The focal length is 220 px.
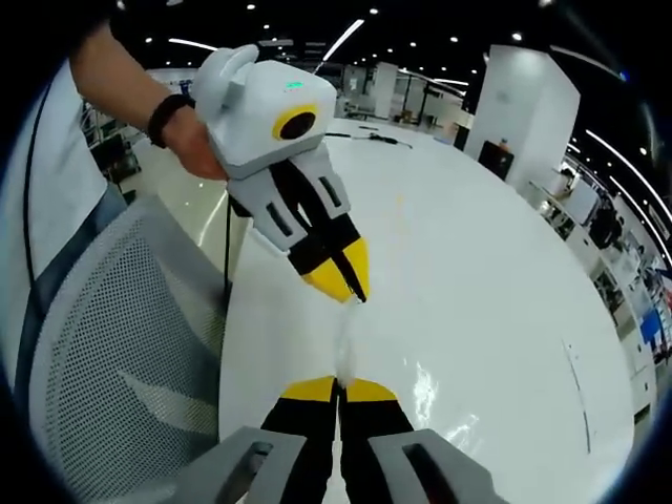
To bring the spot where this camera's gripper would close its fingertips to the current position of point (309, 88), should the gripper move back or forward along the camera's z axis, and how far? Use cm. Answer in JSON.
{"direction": "back", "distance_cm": 3.8}

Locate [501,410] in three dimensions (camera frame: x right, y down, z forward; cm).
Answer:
(20.4, 18.0, 17.4)

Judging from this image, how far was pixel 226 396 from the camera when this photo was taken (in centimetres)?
16.9

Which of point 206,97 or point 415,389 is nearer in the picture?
point 206,97

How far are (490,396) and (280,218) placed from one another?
0.302 meters

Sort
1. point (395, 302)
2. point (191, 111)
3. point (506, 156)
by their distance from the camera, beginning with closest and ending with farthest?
point (191, 111), point (395, 302), point (506, 156)

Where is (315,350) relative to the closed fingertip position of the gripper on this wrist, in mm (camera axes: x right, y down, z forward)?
(-35, 34, 94)

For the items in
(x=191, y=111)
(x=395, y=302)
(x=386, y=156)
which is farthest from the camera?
(x=386, y=156)

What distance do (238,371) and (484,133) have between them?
2844 mm

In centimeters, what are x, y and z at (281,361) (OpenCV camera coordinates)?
(-5.7, 9.8, 20.7)

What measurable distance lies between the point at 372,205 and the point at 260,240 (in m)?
0.238

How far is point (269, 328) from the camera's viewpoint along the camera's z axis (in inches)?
9.09

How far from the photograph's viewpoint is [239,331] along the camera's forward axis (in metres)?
0.222

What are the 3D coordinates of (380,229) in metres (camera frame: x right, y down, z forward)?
(0.076, -0.064, 0.385)

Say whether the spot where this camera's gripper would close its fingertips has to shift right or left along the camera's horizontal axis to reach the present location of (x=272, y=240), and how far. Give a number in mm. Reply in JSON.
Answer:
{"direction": "left", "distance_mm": 55}

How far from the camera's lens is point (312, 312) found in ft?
0.831

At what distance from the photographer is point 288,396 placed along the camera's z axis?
76 mm

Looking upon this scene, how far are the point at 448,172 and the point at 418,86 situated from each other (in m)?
5.231

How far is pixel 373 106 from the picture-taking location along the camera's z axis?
4292mm

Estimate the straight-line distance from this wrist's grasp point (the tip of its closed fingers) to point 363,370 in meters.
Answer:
0.100

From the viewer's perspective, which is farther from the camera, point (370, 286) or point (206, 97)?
point (370, 286)

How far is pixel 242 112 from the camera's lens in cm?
8.6

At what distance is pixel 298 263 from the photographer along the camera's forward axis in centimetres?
15.1

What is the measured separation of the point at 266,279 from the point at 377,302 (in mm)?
146

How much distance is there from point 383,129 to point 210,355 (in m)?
1.397

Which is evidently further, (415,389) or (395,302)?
(395,302)

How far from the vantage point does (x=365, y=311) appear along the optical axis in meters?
0.263
